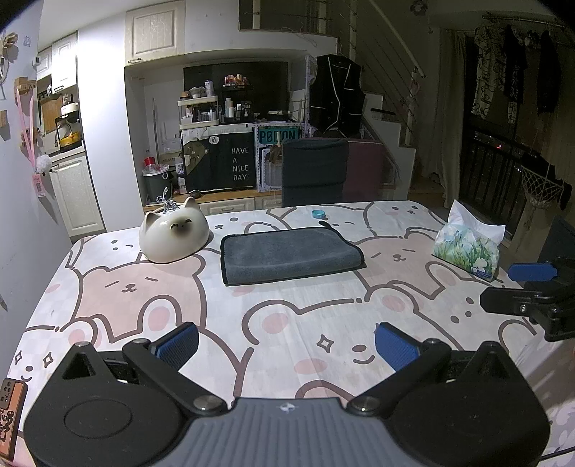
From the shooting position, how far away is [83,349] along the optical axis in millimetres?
77

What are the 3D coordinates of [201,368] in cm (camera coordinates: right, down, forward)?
(-12.8, 15.9, 36.9)

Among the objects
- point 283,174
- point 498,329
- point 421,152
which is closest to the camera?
point 498,329

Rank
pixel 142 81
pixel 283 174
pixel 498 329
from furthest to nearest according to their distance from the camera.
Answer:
pixel 142 81 → pixel 283 174 → pixel 498 329

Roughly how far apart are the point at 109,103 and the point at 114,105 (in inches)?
1.75

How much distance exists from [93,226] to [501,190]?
13.712 ft

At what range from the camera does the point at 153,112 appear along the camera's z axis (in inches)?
78.72

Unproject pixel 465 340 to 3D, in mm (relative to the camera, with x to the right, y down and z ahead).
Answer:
(330, 143, 400)

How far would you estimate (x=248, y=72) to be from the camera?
6.493 feet

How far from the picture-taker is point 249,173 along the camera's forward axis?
7.390 feet

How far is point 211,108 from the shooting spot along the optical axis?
190.5 cm

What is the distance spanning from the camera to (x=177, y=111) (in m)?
2.084

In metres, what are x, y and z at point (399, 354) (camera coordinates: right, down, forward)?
(0.053, 0.043, 0.112)

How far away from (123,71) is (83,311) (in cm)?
200.0

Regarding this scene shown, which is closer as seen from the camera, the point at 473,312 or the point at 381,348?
the point at 381,348

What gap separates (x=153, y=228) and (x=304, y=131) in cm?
190.8

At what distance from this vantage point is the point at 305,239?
662 millimetres

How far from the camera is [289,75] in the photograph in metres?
2.075

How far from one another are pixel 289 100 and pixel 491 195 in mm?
2402

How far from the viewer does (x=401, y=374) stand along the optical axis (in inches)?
2.84

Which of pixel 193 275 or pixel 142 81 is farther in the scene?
pixel 142 81

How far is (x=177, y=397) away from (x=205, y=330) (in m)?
0.394

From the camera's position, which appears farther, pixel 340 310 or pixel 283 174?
pixel 283 174
